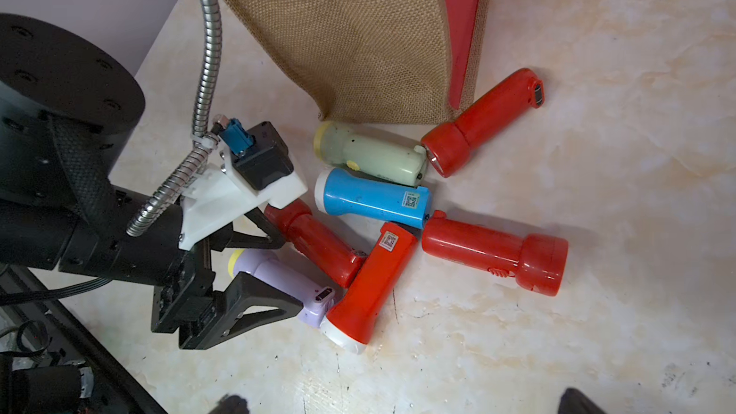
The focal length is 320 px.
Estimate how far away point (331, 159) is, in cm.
34.6
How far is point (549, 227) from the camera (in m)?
0.295
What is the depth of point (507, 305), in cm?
29.0
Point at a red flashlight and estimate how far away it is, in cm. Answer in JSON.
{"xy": [532, 257], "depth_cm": 25.5}
